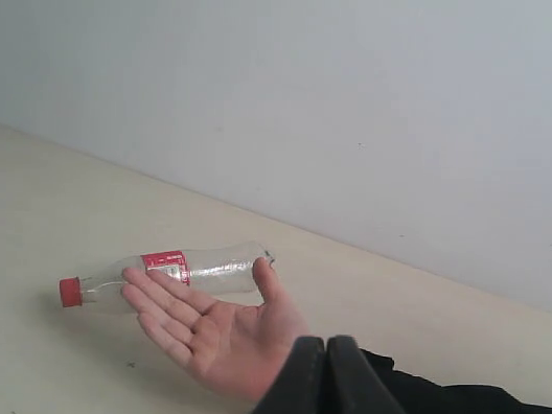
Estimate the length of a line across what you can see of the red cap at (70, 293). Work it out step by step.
True size ≈ 2.9 cm
Opposite edges: (69, 278), (72, 305)
Size in pixels = √((72 - 69)² + (305 - 278)²) = 27 px
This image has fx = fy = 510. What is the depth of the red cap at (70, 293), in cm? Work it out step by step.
Distance = focal length · true size / size in pixels = 510 · 2.9 / 27 = 54.8 cm
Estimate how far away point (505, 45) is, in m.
0.622
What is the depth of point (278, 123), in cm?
78.4
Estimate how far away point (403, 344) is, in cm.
61.8
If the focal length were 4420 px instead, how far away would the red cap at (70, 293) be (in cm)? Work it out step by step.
Distance = focal length · true size / size in pixels = 4420 · 2.9 / 27 = 474.7 cm
